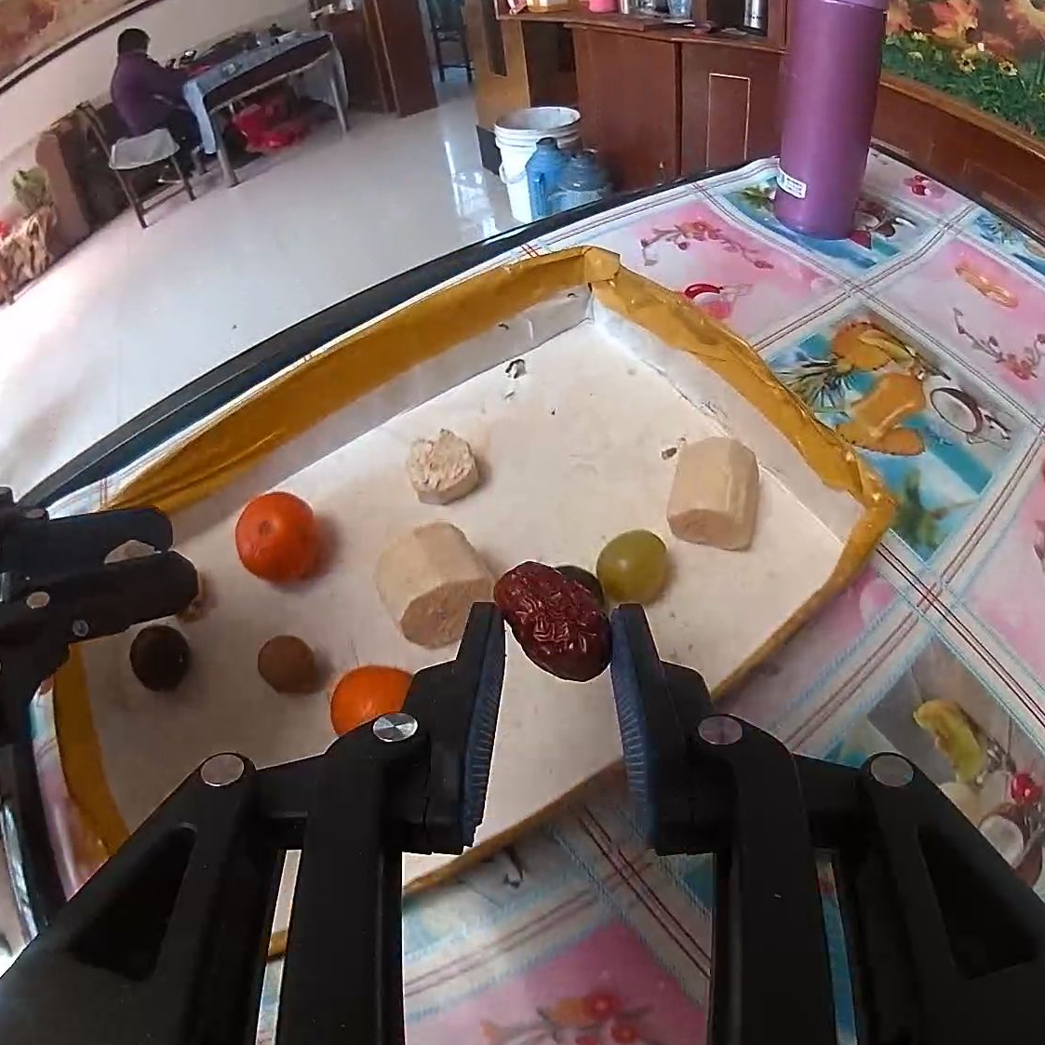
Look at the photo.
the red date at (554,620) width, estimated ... 1.9 cm
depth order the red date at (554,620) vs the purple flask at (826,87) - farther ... the purple flask
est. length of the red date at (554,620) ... 3.0 cm
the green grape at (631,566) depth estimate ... 18.6 cm
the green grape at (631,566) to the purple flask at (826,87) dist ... 31.9 cm
